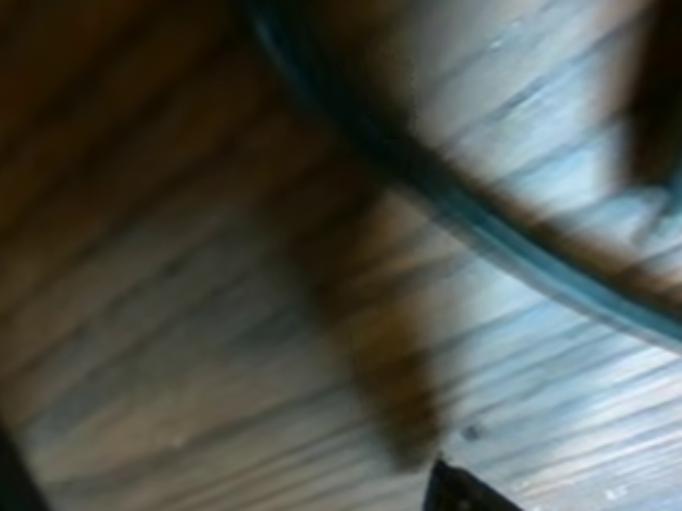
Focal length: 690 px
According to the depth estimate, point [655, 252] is 84 millimeters from the camera.
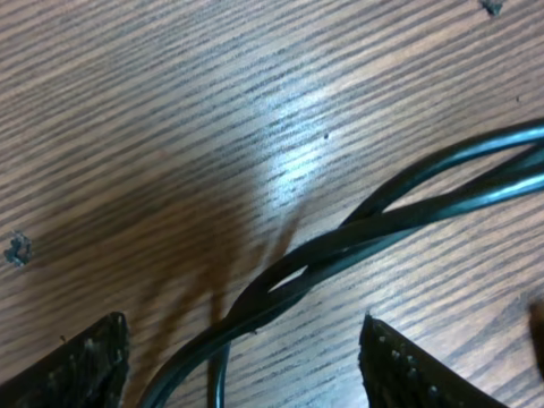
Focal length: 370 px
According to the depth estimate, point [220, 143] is 124 millimeters from the camera.
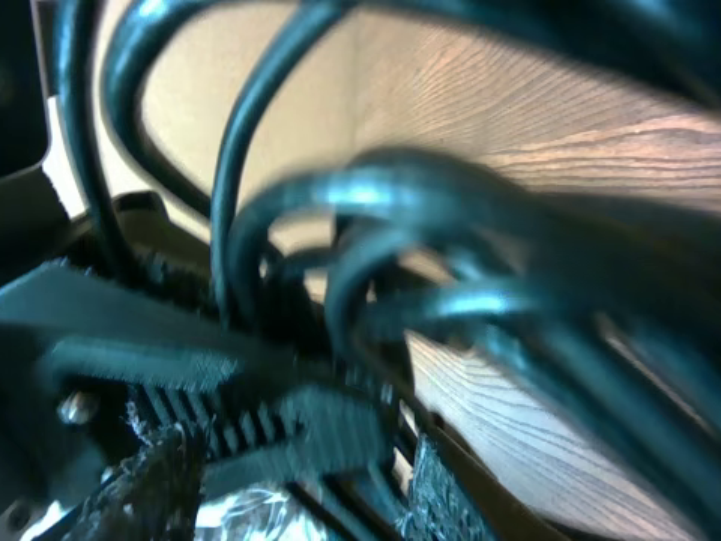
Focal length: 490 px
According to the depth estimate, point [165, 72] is 810 millimeters from the camera.
